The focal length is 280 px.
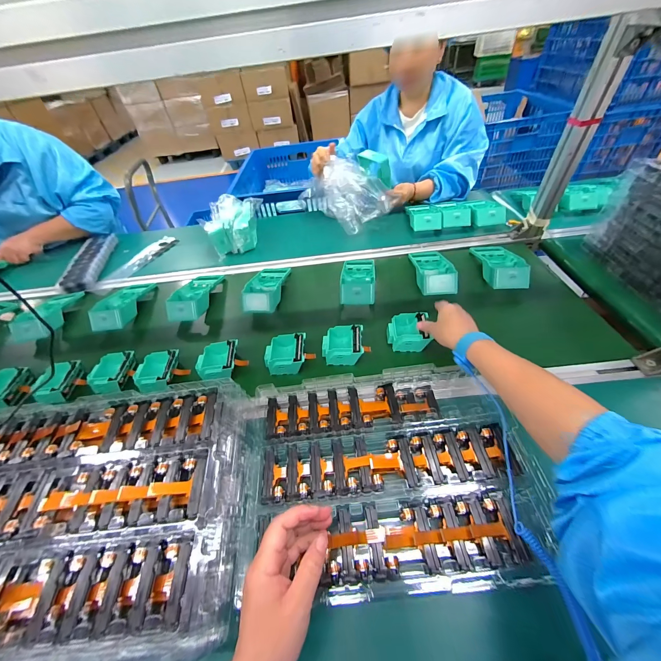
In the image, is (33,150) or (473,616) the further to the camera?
(33,150)

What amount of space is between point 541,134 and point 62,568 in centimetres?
238.8

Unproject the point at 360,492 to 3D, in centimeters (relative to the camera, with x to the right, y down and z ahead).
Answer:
(3.9, 21.1, 36.2)

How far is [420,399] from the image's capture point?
0.47 metres

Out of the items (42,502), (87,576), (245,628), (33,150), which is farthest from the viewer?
(33,150)

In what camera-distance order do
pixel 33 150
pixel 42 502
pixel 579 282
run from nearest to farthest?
1. pixel 42 502
2. pixel 579 282
3. pixel 33 150

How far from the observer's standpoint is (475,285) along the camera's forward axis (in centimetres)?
70.1

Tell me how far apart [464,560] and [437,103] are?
1202 mm

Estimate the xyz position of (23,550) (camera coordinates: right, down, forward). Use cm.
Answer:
(-33.5, 24.0, 30.6)

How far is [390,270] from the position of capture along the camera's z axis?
0.77 metres

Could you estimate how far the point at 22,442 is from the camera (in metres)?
0.38

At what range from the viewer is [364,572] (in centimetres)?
31.2

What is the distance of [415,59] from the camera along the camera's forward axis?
841mm

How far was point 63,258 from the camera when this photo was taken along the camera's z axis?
1003mm

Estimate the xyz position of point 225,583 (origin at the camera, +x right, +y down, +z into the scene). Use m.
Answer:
(-0.115, 0.277, 0.305)

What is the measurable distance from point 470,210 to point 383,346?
55.4 centimetres

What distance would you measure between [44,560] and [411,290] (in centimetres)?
74.7

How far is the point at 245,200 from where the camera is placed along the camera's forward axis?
89.0 centimetres

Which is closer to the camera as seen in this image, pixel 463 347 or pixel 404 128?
pixel 463 347

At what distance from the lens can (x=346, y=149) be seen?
3.512ft

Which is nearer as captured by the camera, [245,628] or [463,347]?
[245,628]

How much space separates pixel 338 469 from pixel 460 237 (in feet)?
2.56

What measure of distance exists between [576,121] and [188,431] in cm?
96.3
